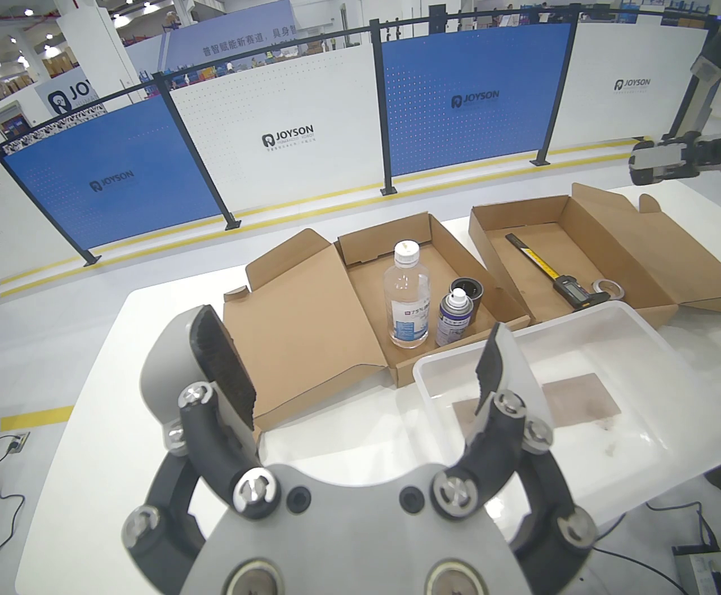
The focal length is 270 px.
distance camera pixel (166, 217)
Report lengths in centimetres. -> ~236 centimetres
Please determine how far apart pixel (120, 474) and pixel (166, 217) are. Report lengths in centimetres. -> ~264 centimetres
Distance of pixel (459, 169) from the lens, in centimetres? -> ~249 centimetres
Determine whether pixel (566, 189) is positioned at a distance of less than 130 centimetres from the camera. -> nope
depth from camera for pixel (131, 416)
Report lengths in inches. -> ~17 inches
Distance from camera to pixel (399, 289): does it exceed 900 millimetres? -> nope
